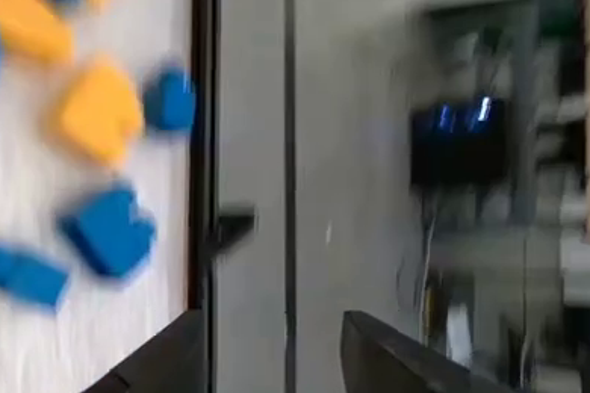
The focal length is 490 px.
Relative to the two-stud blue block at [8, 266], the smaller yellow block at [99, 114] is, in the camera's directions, 4.8 centimetres to the right, 10.9 centimetres up and 4.0 centimetres forward.
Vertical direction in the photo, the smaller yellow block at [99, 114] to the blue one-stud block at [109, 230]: down.
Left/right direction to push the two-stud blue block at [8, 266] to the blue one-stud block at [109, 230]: right.
